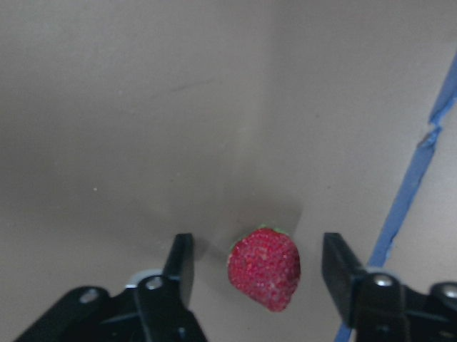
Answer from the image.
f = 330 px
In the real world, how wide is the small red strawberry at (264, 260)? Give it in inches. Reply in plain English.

Somewhere near 1.2 in.

